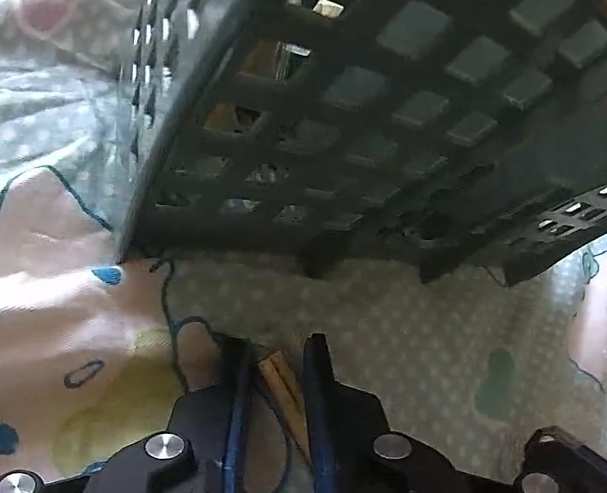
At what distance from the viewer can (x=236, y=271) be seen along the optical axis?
0.123 m

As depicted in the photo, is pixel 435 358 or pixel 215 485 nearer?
pixel 215 485

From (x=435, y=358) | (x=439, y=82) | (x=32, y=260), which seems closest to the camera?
(x=439, y=82)

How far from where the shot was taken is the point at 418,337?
0.499 feet

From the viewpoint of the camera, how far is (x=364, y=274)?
0.491 ft

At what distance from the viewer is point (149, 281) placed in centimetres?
10.8

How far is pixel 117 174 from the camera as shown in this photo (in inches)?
4.48

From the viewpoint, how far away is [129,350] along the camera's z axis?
0.101 m

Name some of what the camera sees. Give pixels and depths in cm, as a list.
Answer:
- dark green slotted basket [387,99]: 7.4 cm

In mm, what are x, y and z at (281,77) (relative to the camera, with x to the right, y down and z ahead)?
(-3, -24, 65)

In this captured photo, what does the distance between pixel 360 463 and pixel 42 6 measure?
14.8 cm

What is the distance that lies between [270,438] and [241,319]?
0.031 metres

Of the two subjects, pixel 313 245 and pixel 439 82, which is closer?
pixel 439 82

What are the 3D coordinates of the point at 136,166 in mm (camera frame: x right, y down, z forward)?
(-33, -16, 91)

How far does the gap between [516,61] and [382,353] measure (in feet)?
0.318

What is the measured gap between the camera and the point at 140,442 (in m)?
0.077

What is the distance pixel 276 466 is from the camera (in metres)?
0.109

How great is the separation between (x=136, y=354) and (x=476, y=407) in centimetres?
11.5
